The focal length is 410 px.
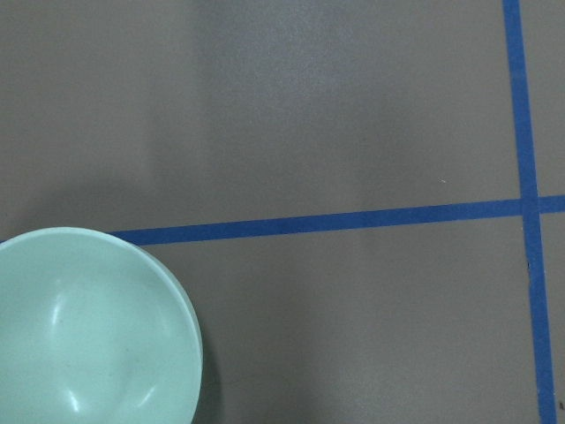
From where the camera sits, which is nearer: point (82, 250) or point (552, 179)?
point (82, 250)

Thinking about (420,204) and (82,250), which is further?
(420,204)

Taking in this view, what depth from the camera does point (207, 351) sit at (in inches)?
10.13

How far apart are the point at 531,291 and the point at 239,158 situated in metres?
0.20

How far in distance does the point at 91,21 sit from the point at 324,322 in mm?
246

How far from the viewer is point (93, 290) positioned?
0.826ft

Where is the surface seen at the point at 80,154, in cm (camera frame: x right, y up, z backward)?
(-13.1, 3.7, -26.3)

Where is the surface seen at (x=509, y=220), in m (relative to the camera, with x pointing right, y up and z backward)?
(0.140, -0.006, -0.250)

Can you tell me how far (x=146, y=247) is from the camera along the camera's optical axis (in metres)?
0.26

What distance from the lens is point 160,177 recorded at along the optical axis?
0.855ft

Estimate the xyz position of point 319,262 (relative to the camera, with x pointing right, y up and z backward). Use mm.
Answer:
(23, -33, -255)

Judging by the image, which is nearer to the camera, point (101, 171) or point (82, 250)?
point (82, 250)

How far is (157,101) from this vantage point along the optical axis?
0.26 metres

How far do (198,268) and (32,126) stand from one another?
14.3 cm

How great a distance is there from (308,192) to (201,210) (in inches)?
2.71

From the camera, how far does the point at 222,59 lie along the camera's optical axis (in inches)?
10.25

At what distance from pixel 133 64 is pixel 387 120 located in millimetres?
166

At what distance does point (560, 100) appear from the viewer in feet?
0.82

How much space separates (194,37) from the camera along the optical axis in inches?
10.30

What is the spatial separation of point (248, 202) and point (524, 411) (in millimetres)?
212

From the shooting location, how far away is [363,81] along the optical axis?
0.26 m
